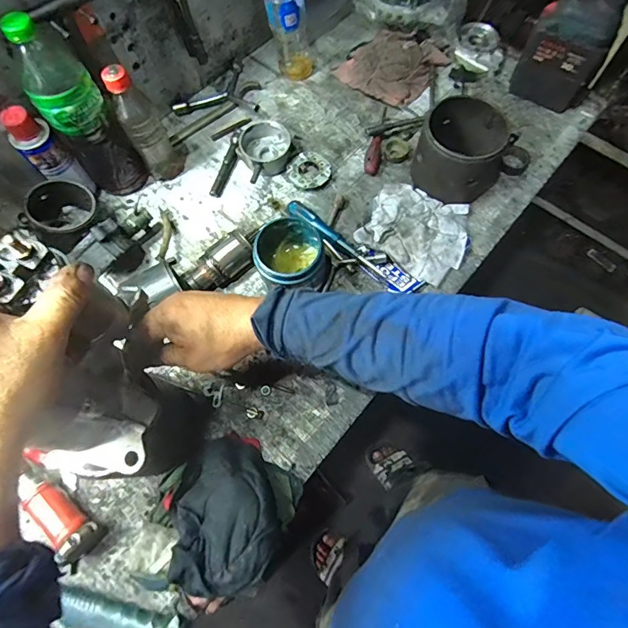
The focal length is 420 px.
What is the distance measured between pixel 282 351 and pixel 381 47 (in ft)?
2.195

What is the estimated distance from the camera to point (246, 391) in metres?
0.579

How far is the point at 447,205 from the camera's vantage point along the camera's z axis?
64.2 cm

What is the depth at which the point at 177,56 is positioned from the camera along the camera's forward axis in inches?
26.44

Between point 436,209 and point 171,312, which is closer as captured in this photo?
point 171,312

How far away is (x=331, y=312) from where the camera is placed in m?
0.376

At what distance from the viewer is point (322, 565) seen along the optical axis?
4.080 feet

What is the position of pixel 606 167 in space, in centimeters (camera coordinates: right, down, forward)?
(93.9, -47.2, 127.7)

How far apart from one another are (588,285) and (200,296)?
159.1cm

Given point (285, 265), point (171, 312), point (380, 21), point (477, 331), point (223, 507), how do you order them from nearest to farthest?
point (477, 331), point (171, 312), point (223, 507), point (285, 265), point (380, 21)

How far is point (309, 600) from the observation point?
1.203 meters

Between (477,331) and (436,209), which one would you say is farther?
(436,209)

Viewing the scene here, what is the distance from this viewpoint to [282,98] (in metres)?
0.742

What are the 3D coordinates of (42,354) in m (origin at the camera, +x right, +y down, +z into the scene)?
(-0.168, 0.024, 0.269)

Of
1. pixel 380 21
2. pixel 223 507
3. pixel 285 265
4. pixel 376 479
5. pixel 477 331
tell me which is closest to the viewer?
pixel 477 331

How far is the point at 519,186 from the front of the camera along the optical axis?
2.201ft

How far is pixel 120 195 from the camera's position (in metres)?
0.679

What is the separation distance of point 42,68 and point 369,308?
464mm

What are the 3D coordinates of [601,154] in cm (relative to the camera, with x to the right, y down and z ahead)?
(90.2, -50.2, 124.8)

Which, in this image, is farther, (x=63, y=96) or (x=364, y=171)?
(x=364, y=171)

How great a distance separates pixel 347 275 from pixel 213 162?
0.307m

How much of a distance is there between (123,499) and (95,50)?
583 mm

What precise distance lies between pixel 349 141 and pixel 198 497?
0.585 meters
